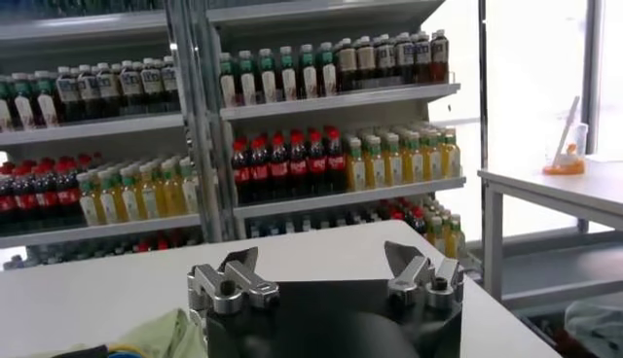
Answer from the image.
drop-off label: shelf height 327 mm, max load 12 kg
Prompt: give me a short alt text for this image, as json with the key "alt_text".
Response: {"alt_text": "a robot gripper by a white table, facing shelves full of bottled drinks"}

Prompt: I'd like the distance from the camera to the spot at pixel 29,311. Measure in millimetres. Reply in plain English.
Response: It's roughly 476 millimeters from the lens.

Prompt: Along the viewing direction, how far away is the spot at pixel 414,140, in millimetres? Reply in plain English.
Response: 1196 millimeters from the camera.

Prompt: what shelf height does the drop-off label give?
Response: 327 mm

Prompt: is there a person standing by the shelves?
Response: no, nobody is visible there.

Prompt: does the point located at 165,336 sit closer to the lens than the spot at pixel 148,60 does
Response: yes

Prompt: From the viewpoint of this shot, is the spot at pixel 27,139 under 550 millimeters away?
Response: no

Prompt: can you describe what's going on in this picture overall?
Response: a dark gripper with metal fingers is in front of a white table, and nothing seems to be held in it. behind the table are shelves stocked with rows of bottled drinks, some dark with red caps and others yellow or brown. on the right there's another white table by a bright window, with a small orange and clear item on it.

